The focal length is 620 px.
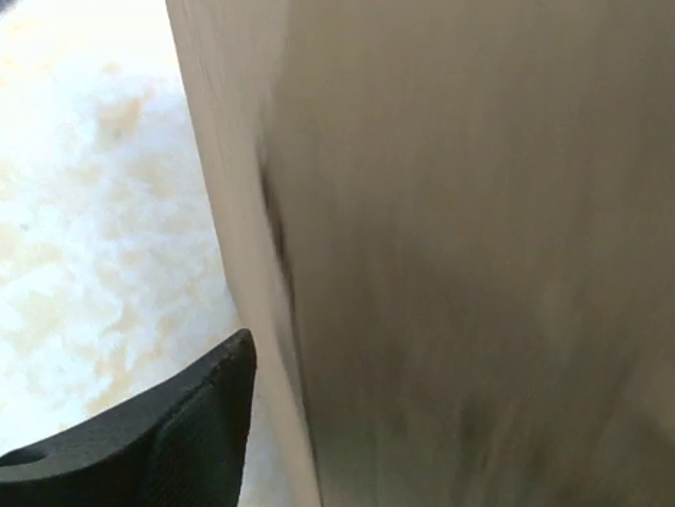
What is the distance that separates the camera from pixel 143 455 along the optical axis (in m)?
0.08

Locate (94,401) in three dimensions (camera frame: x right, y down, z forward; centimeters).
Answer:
(-13.1, 8.0, 34.7)

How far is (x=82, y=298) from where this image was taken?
38.2cm

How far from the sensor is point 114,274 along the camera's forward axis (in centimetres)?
39.7

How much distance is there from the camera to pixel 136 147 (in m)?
0.46

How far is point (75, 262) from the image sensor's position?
396 millimetres

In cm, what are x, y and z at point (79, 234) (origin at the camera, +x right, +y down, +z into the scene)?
(-16.3, -1.2, 40.9)

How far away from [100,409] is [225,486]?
0.25 meters

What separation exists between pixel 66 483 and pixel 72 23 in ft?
1.80

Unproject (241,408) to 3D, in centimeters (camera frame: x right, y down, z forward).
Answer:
(-2.0, 3.2, 13.0)

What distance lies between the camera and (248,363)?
0.451 ft

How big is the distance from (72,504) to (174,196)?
0.40 metres

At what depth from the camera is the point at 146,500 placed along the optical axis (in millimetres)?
81

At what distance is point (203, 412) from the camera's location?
0.10 metres

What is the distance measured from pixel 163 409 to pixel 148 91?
44.9 cm

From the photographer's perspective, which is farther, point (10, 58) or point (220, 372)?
point (10, 58)

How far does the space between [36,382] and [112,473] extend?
1.018 ft

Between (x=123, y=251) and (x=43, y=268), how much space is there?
46 mm

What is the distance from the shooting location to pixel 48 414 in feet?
1.11
